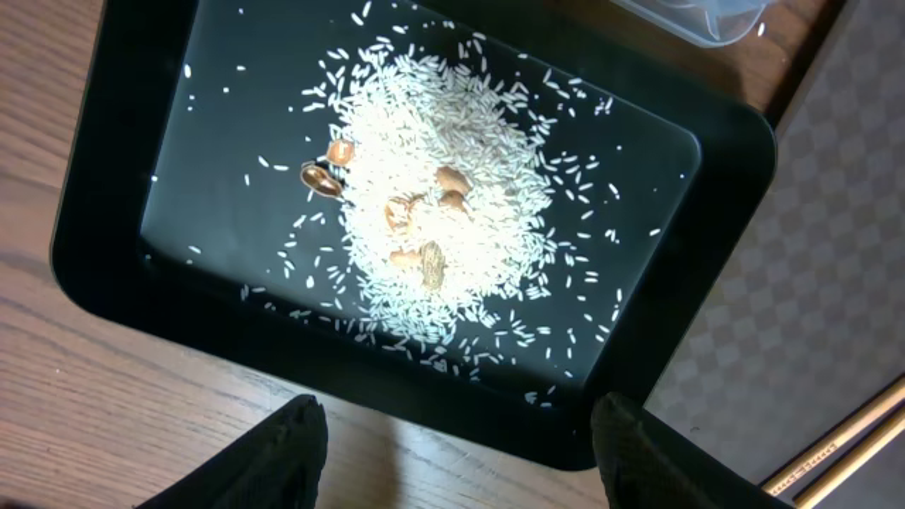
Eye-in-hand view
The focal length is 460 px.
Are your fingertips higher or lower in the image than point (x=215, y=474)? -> higher
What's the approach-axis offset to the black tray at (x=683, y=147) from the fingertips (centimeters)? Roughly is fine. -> ~16 centimetres
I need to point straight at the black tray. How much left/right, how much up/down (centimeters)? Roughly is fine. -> 11 centimetres right / 2 centimetres up
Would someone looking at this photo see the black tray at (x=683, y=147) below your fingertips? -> no
